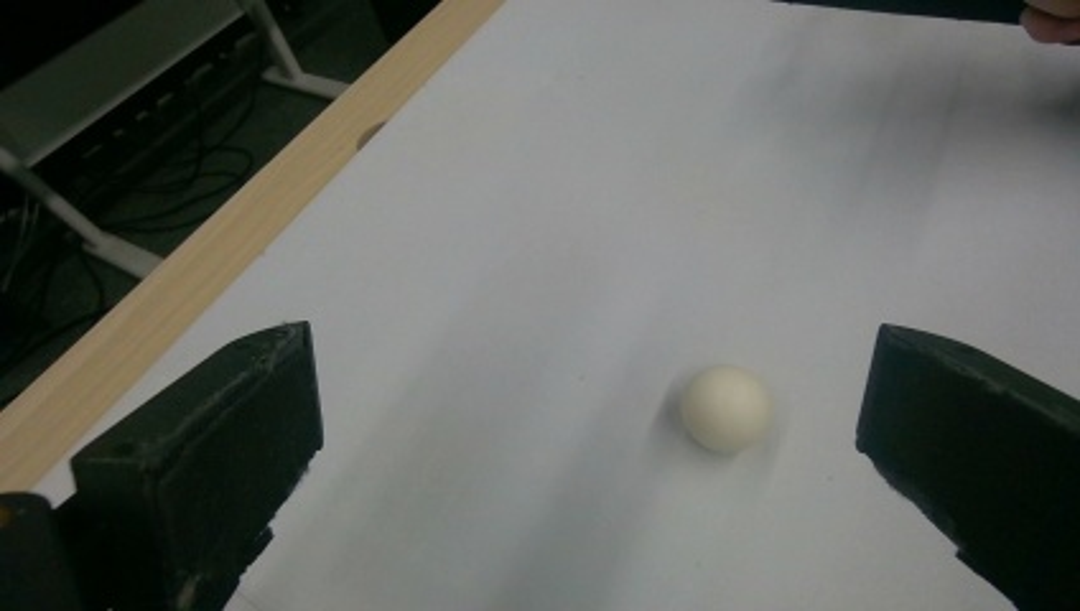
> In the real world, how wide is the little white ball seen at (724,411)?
about 3.8 centimetres
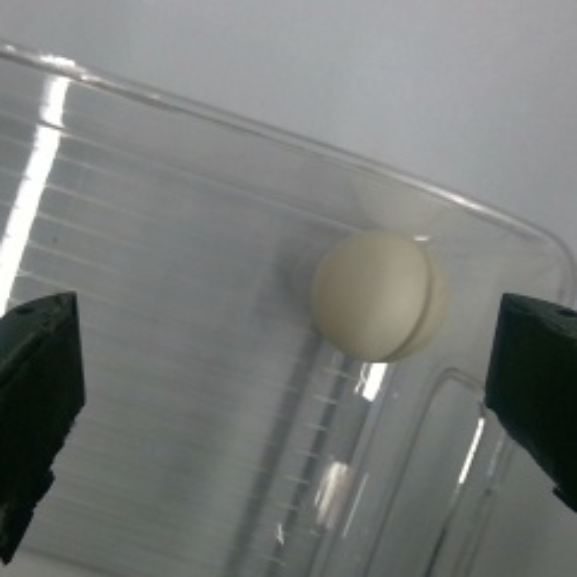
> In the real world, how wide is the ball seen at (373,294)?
about 3.7 centimetres
